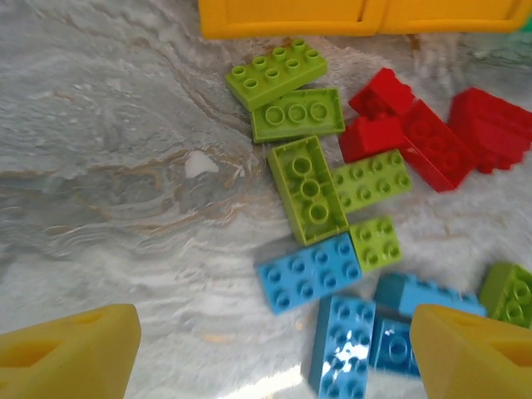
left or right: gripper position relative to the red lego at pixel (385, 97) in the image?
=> left
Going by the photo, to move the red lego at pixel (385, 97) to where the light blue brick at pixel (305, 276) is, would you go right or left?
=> left
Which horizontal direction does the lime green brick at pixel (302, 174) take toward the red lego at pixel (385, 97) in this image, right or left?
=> right
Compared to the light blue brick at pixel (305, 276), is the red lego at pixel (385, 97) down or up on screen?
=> up
